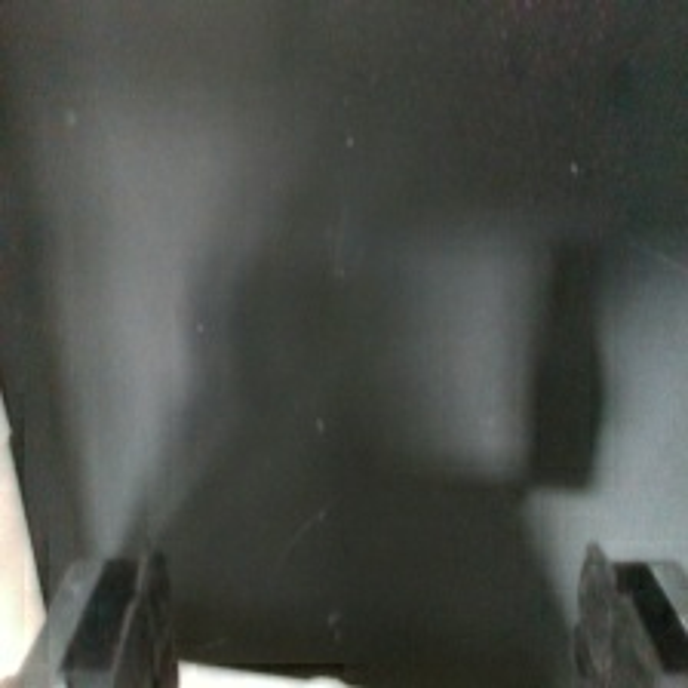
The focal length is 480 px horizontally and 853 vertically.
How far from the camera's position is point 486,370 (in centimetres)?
9.0

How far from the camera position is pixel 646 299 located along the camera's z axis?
0.08m

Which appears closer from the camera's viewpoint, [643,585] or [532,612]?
[643,585]

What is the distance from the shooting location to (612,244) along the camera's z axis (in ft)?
0.27

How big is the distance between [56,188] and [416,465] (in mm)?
72

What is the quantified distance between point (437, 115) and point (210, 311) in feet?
0.15

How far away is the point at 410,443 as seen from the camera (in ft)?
0.31

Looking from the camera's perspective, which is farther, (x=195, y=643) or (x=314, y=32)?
(x=195, y=643)

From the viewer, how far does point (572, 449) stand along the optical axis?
0.09 metres

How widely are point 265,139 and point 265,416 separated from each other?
0.03 m

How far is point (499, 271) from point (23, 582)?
10.6cm

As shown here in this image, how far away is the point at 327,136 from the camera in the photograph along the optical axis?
8.1 centimetres

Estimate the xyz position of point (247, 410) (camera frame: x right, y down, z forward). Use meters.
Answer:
(-0.020, 0.008, 0.096)

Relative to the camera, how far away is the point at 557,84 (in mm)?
76

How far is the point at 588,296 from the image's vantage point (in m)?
0.09

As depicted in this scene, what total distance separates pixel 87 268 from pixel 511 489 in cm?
8.4

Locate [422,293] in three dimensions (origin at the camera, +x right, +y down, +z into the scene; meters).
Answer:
(0.013, -0.005, 0.087)

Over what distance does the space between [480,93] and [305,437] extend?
0.05 meters

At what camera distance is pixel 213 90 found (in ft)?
0.26

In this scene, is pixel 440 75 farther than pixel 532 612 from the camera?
No

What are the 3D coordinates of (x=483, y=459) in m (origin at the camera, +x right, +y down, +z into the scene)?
(0.026, 0.013, 0.094)
